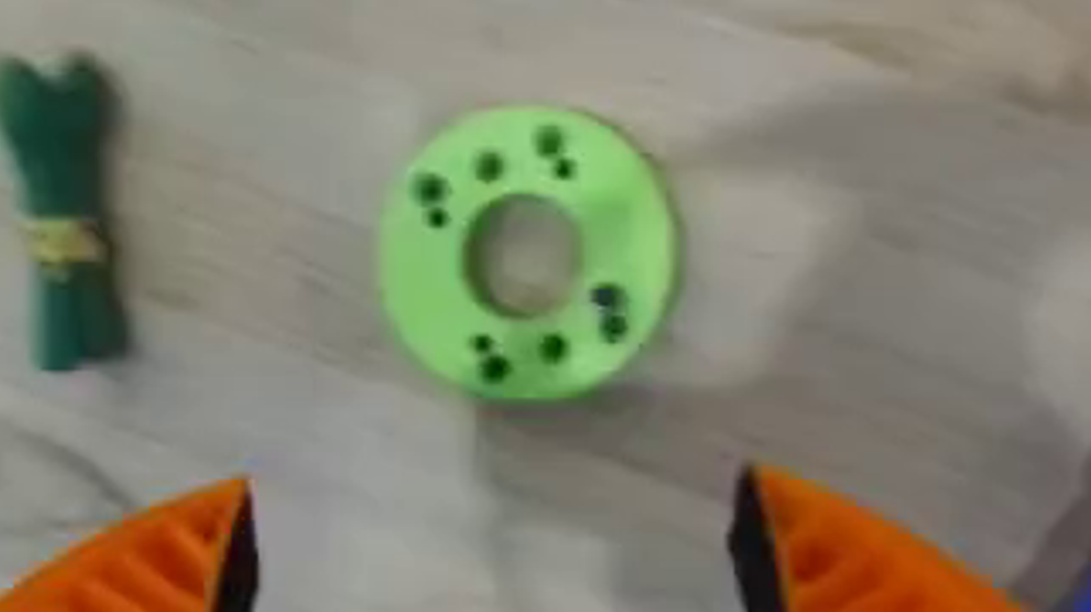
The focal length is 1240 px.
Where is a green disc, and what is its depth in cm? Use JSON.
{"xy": [542, 154], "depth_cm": 36.6}
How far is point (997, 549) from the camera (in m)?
0.375
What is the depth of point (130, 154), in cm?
40.8
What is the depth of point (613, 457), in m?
0.393
